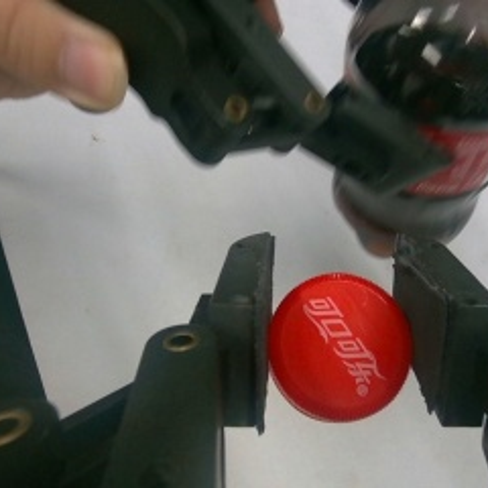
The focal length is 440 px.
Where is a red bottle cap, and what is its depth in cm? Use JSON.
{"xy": [338, 334], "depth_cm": 8.7}
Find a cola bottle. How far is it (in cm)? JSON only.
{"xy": [458, 59], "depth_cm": 11.0}
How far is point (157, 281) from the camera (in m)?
0.286
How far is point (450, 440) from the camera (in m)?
0.245
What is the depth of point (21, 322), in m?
0.300
